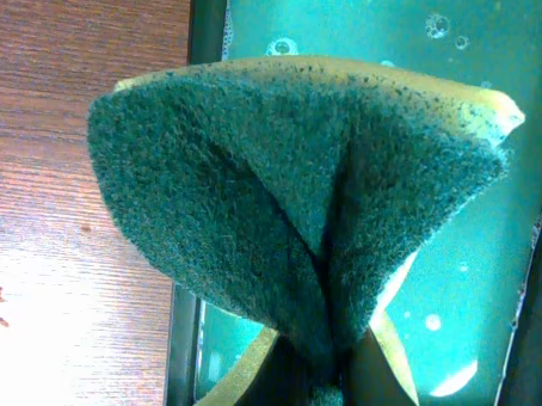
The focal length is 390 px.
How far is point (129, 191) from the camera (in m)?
0.069
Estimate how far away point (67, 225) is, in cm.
18.6
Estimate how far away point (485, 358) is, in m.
0.222
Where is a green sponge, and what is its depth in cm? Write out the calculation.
Location: (287, 166)
Opposite edges: (192, 66), (415, 250)
Apparent size = sqrt((415 - 192)**2 + (250 - 66)**2) = 289 px
Real size ~ 4.9 cm
Depth = focal length * real size / apparent size = 390 * 4.9 / 289 = 6.6 cm
